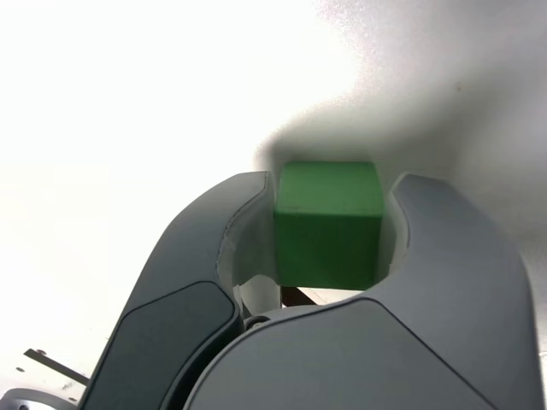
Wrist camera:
> Need depth of the green cube at 327,223 from the camera.
113 millimetres
> Which is further into the scene, the spot at pixel 395,326 or the spot at pixel 379,55?
the spot at pixel 379,55
> What depth does the camera see the spot at pixel 466,297 at?
60 millimetres
> How far apart are the spot at pixel 395,326 and the green cube at 327,223 in real space, point to point?
58 millimetres
> Estimate, in the real 3D scene, the distance from the spot at pixel 466,297 to the spot at pixel 51,102.
178 millimetres
> How far is the spot at pixel 476,84 from where the picture was taken?
122 millimetres
> Give me the range from the camera to the spot at pixel 70,314.
265 millimetres
